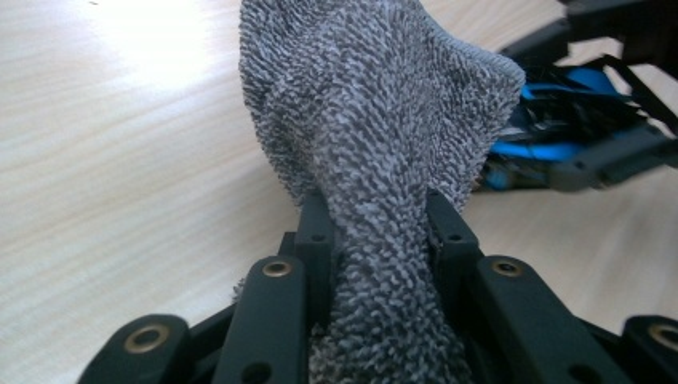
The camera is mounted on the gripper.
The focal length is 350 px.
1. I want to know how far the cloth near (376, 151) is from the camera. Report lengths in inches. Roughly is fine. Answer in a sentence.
The cloth near (376, 151) has a depth from the camera of 3 inches.
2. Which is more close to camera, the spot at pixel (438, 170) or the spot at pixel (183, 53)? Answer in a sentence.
From the camera's viewpoint, the closer of the spot at pixel (438, 170) and the spot at pixel (183, 53) is the spot at pixel (438, 170).
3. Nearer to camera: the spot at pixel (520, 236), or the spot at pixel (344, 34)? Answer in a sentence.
For the spot at pixel (520, 236) versus the spot at pixel (344, 34), closer to the camera is the spot at pixel (344, 34).
